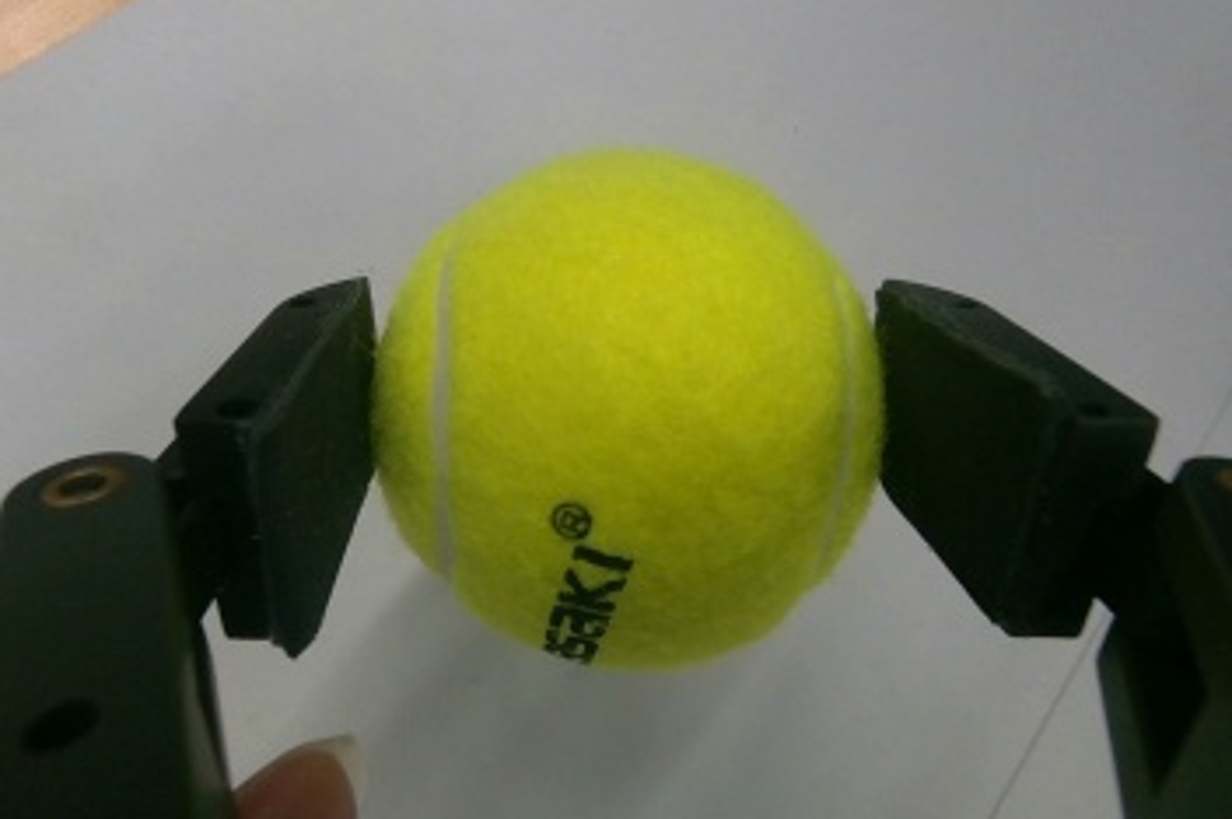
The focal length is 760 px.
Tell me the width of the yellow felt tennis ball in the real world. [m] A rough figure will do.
About 0.07 metres

